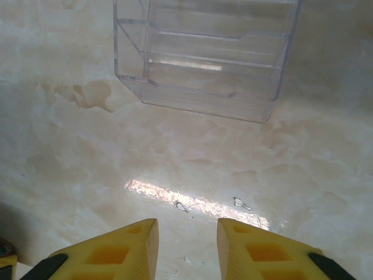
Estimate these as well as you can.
If you measured straight from the stand near (204, 52) to the tan stain near (88, 94) with a ruler, what would you get? (Unit: m)
0.111 meters
Estimate the camera's range to the spot at (173, 175). (Unit: m)
0.203 meters
Please report the distance between the lens and the stand near (204, 52). (Unit: m)
0.177 meters
how far between the spot at (22, 171) and the spot at (23, 46)
(Unit: m)
0.129 meters
From where this photo was taken, how far away is the tan stain near (88, 94)? (Unit: m)
0.209 meters
